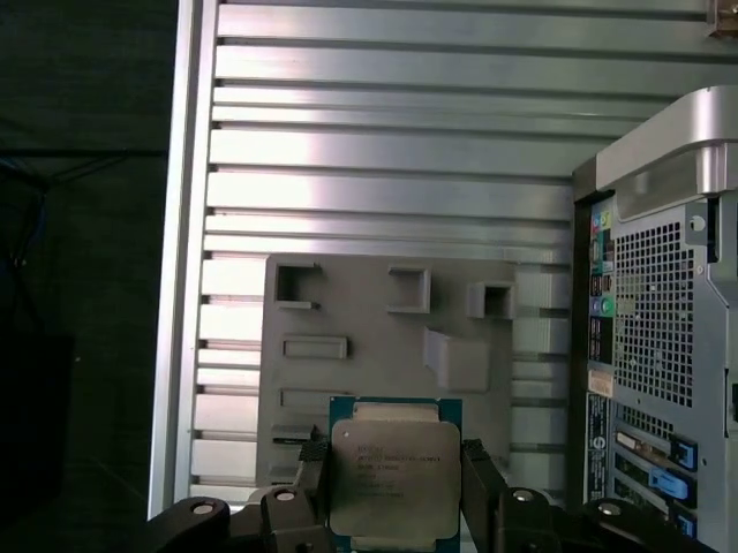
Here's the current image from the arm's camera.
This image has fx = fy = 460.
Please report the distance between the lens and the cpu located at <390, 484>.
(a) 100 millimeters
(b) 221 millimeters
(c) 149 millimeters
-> (c) 149 millimeters
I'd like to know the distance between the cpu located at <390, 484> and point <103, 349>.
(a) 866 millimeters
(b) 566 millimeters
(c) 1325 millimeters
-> (c) 1325 millimeters
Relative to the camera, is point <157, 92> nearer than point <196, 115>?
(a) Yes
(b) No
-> (b) No
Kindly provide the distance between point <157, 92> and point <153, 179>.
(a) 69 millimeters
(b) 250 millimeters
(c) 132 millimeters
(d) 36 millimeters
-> (b) 250 millimeters
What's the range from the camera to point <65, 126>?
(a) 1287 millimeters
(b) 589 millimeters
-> (a) 1287 millimeters
